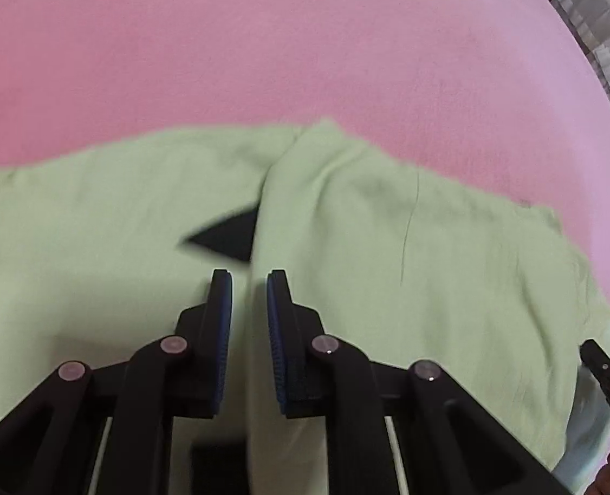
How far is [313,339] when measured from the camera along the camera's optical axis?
0.087m

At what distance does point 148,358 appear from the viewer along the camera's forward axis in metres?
0.071

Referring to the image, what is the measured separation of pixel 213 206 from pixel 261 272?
0.035 meters

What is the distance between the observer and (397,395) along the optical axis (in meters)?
0.076

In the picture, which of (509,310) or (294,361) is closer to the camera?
(294,361)

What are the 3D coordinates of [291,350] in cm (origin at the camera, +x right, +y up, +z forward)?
(-0.3, -2.7, 8.5)

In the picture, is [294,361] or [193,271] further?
[193,271]

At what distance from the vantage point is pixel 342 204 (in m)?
0.149

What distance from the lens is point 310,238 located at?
0.142 metres

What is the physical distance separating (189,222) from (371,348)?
9.4 centimetres

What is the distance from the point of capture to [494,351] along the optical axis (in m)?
0.158

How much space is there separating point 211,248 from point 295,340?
2.39 inches

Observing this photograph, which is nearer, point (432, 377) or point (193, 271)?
point (432, 377)

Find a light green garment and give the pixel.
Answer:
(86,244)

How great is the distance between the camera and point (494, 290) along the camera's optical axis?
0.166m

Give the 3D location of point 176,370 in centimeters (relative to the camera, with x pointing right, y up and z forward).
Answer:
(-3.0, -3.1, 7.4)

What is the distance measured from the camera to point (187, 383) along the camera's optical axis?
72 mm

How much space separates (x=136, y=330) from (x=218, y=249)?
0.047 meters

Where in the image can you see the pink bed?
(260, 17)
